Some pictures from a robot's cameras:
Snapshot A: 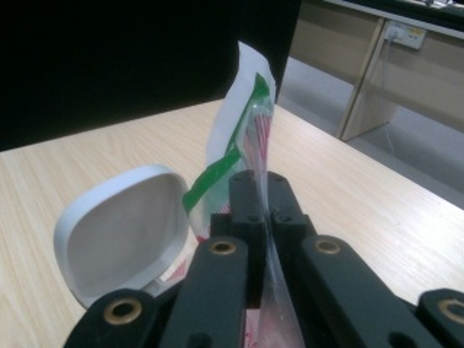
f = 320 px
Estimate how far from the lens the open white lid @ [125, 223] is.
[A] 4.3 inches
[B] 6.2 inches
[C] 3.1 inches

[B]

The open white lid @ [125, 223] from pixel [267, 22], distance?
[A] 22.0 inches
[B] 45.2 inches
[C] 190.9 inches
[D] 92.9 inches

[B]

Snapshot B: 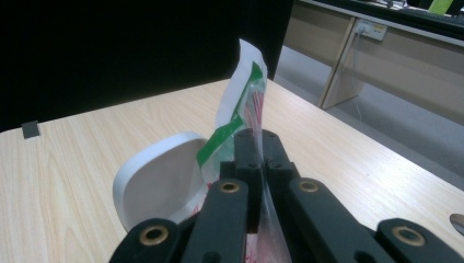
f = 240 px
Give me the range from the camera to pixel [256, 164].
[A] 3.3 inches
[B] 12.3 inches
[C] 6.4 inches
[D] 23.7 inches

[A]

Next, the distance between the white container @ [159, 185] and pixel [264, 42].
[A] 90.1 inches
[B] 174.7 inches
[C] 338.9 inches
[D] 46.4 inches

[D]

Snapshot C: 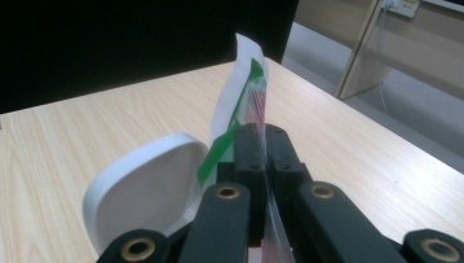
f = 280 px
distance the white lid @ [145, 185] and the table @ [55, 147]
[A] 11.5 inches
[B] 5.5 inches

[A]

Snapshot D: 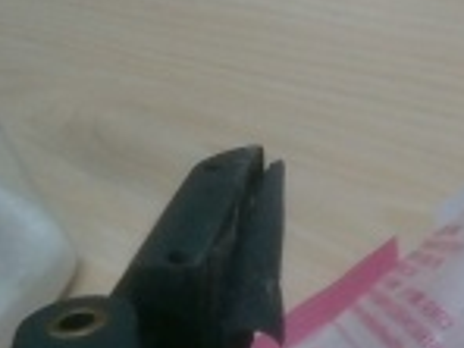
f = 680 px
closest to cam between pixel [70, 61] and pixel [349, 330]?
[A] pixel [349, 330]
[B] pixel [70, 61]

[A]

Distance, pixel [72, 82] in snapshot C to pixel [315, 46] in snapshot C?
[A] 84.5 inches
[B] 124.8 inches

[A]

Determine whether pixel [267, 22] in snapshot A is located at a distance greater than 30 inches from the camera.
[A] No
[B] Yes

[B]

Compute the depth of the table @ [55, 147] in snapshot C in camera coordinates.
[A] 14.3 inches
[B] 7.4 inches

[A]

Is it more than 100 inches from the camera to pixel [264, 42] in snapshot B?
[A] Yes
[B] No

[B]

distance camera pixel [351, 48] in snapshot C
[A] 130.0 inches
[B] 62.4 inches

[B]

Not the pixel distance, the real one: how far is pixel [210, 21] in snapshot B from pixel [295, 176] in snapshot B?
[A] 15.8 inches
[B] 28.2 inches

[B]

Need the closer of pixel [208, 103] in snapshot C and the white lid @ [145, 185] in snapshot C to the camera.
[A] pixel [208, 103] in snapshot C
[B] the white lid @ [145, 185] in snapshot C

[B]

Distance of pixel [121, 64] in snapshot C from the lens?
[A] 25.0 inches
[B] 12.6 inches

[A]

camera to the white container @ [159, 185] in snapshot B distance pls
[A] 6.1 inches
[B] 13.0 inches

[A]

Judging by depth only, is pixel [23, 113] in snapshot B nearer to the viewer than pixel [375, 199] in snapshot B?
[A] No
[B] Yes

[A]

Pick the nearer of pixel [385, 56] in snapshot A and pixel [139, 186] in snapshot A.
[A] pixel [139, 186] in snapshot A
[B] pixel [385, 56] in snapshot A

[A]

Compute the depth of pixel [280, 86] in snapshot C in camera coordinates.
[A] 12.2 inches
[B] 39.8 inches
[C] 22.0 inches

[C]

